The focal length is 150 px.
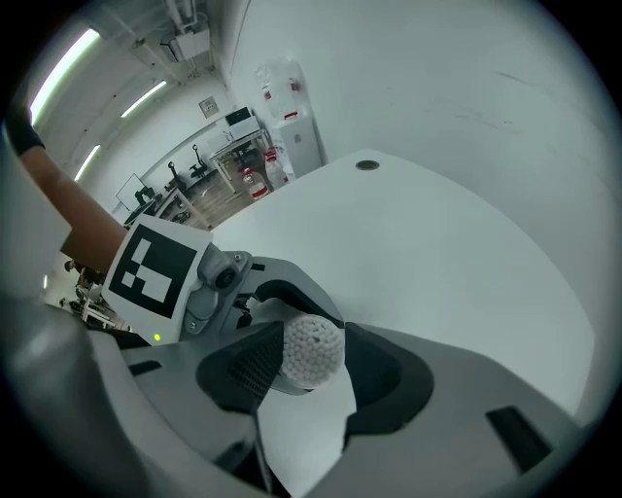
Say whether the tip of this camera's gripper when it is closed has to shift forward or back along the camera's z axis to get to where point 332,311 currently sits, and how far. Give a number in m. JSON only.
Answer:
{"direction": "forward", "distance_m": 0.031}

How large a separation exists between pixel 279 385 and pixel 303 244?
0.752 ft

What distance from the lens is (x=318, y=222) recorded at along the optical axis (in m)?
0.301

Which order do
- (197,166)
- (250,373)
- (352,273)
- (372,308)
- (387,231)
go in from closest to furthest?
1. (250,373)
2. (372,308)
3. (352,273)
4. (387,231)
5. (197,166)

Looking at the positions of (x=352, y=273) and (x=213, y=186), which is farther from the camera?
(x=213, y=186)

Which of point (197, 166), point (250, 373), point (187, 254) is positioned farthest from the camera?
point (197, 166)

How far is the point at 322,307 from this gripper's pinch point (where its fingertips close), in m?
0.032

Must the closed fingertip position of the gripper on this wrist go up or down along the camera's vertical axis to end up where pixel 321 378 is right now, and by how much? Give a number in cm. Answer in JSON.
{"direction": "down", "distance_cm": 4.4}

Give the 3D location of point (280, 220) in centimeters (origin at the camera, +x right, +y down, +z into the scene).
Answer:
(-7.7, -7.1, 33.6)

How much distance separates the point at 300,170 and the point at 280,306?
1.250 meters

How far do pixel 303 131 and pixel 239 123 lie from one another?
1691 mm

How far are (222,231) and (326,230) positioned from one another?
0.996 feet

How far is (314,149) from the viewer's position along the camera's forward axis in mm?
1099

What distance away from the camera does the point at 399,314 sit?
167 mm

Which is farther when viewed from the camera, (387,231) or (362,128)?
(362,128)

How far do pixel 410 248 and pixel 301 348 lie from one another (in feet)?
0.707

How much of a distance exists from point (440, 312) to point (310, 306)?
173 mm

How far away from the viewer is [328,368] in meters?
0.095

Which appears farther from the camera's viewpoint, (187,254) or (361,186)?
(361,186)

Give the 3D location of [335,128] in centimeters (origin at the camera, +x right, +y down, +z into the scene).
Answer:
(14.7, -79.9, 80.1)

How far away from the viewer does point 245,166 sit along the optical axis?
3.313 metres

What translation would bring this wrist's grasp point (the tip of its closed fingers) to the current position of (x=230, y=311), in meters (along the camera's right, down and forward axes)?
(-0.063, -0.001, 0.004)

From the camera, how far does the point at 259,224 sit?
1.144 feet

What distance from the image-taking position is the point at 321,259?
0.817ft

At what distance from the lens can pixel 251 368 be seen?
2.46 inches

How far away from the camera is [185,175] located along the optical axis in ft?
11.630

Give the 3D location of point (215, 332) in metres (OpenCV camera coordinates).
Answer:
(-0.078, 0.065, 0.096)
